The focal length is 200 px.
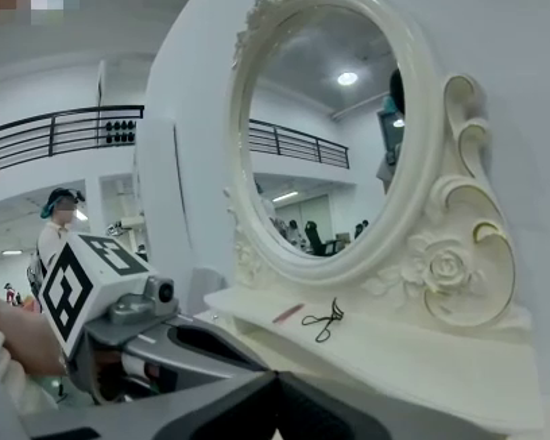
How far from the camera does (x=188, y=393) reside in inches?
2.44

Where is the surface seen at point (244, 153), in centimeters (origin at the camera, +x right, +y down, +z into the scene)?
(-8.9, -20.0, 61.4)

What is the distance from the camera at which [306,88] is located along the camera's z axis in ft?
11.544

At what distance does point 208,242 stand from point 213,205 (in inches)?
8.34

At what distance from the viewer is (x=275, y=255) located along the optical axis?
0.473m

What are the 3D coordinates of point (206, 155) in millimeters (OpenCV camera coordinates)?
(-302, -294, 910)

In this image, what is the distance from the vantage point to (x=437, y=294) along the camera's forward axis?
8.12 inches

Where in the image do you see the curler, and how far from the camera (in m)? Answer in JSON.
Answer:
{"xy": [314, 320], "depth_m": 0.315}

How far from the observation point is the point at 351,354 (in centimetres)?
20.9

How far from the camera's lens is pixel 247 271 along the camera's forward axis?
1.937 ft

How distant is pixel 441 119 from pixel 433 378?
29.1 centimetres

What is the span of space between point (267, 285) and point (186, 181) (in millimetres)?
935

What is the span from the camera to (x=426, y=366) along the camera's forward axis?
6.01 inches

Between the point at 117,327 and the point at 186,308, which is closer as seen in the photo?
the point at 117,327

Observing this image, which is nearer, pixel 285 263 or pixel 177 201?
pixel 285 263

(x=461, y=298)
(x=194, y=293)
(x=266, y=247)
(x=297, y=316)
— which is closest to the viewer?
(x=461, y=298)

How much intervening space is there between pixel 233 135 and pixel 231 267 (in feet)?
1.598

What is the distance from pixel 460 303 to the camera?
0.606 ft
